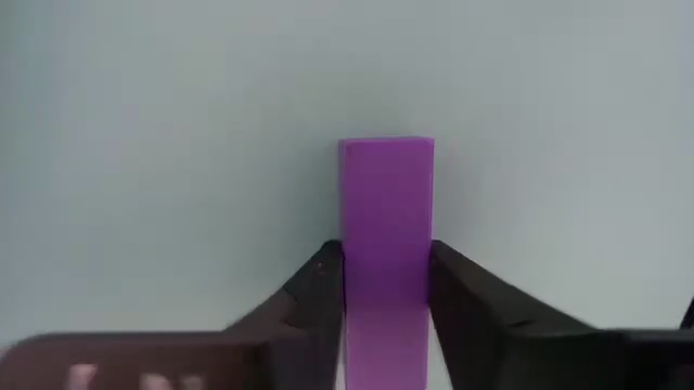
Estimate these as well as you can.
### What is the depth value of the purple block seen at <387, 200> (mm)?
96

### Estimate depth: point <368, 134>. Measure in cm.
10.0

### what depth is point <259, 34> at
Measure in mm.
91

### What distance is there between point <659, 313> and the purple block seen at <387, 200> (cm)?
11.2

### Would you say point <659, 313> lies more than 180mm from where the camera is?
No

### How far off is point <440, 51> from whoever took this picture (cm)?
9.7

